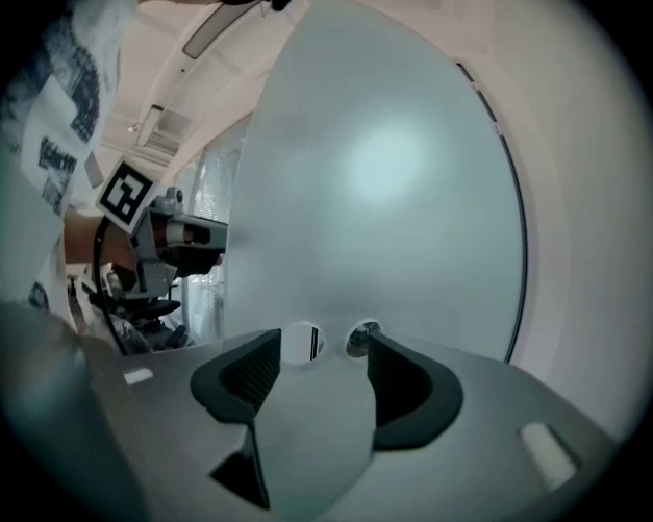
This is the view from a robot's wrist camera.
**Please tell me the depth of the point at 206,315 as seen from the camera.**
40.2 in

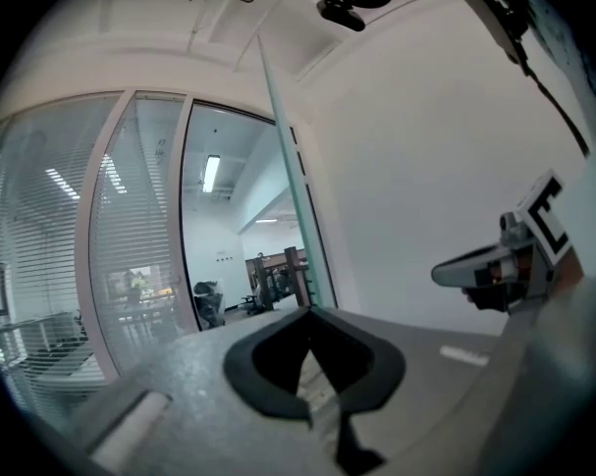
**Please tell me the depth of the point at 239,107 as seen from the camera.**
32.1 in

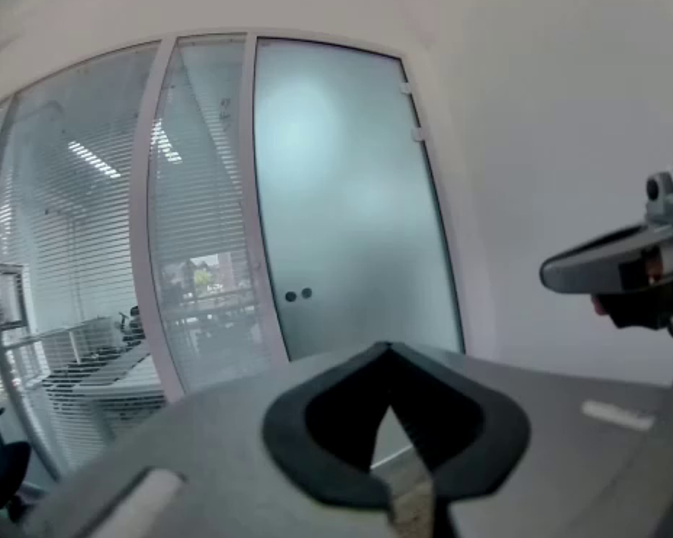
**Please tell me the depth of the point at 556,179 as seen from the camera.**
23.2 in

